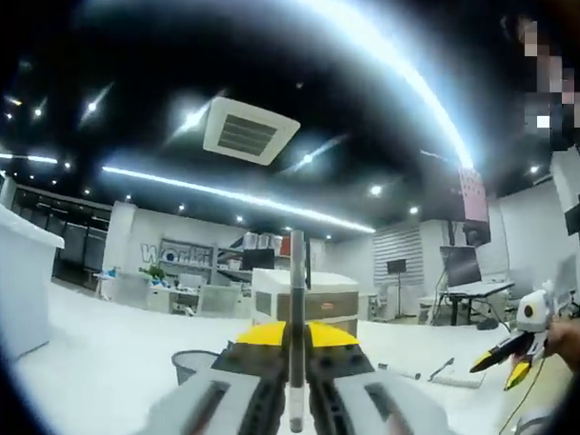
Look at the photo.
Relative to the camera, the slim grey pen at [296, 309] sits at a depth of 10.9 centimeters.
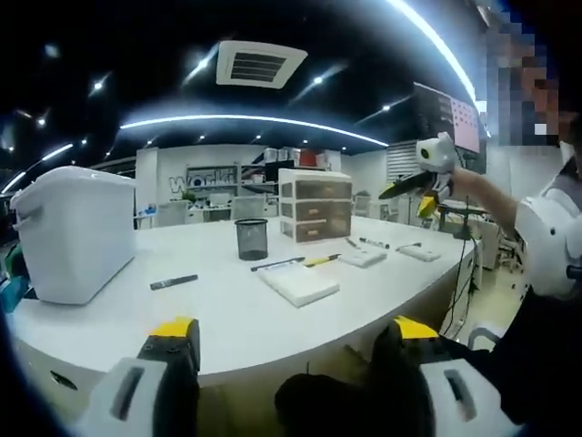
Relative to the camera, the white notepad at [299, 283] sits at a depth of 31.8 centimeters.
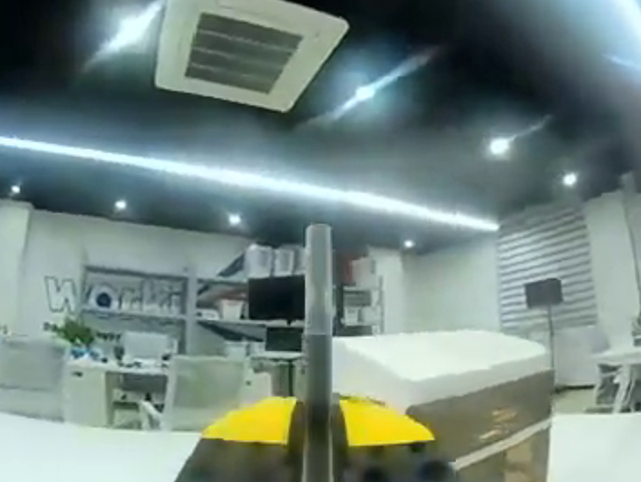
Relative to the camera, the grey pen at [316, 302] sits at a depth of 12.5 centimeters.
